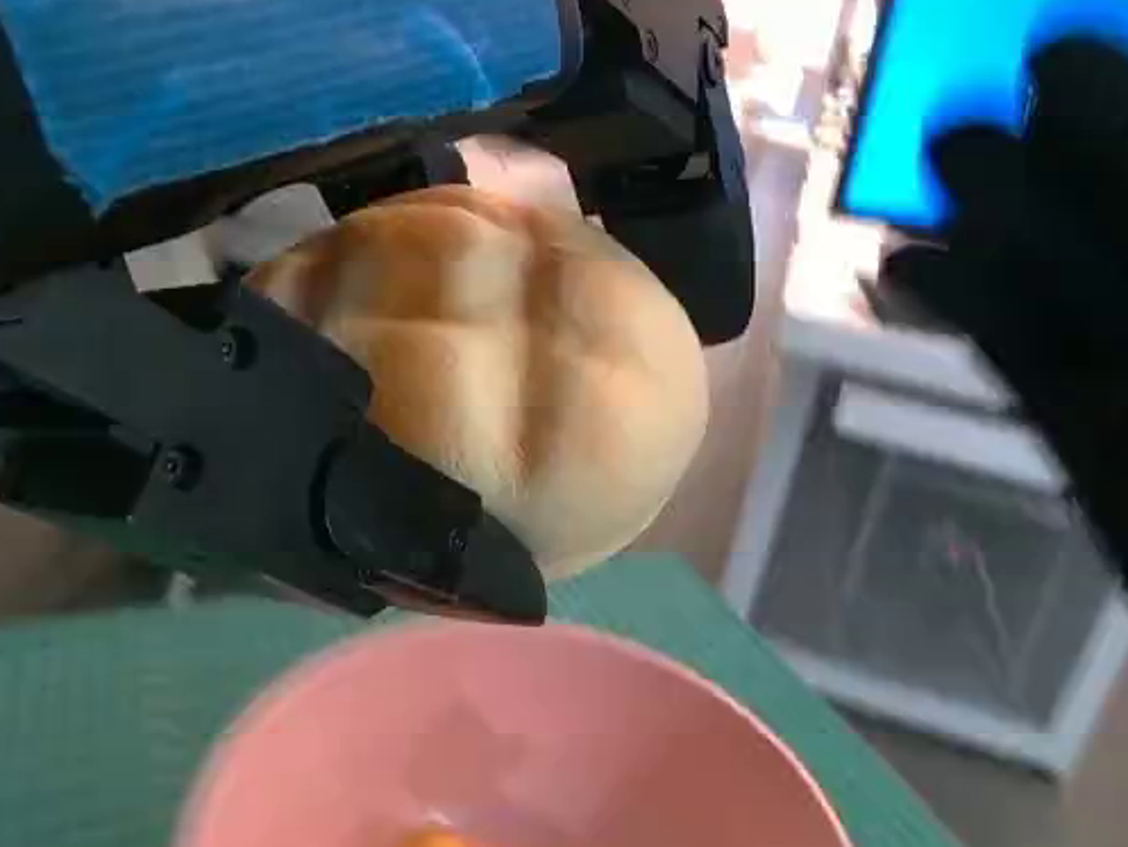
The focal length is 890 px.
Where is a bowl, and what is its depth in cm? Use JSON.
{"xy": [573, 752], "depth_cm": 33.7}
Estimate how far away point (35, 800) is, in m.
0.337
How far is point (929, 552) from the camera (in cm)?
122.8
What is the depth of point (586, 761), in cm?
33.6
